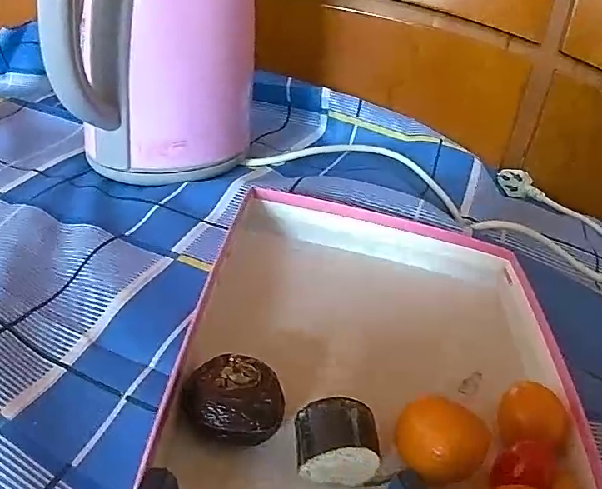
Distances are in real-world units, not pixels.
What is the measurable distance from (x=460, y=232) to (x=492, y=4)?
266mm

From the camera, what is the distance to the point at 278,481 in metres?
0.18

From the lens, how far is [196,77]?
14.13 inches

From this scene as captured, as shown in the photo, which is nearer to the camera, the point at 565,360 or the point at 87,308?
the point at 87,308

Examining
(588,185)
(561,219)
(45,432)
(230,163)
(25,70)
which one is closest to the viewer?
(45,432)

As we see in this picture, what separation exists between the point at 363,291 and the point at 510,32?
0.35 meters

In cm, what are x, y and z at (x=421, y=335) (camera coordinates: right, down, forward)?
(6.9, 5.0, 28.1)

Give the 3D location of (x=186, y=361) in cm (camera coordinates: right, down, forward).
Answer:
(-4.7, 4.7, 20.1)

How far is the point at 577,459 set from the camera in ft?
0.65

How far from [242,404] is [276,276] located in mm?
121

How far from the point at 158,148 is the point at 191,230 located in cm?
8.0

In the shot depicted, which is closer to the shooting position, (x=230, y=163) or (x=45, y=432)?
(x=45, y=432)

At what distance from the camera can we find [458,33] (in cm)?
48.3

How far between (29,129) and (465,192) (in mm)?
431

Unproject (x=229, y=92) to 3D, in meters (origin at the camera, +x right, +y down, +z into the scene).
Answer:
(-0.054, -0.120, 0.386)

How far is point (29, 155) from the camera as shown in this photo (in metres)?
0.42

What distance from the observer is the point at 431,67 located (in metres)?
0.51

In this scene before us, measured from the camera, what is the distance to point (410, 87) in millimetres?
521

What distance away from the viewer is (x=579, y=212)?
517mm

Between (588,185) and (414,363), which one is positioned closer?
(414,363)

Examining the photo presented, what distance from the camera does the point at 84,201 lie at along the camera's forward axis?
355 mm

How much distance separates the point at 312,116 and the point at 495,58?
0.667 ft

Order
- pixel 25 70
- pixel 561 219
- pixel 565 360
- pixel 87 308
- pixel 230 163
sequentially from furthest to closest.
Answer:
pixel 25 70
pixel 561 219
pixel 230 163
pixel 565 360
pixel 87 308
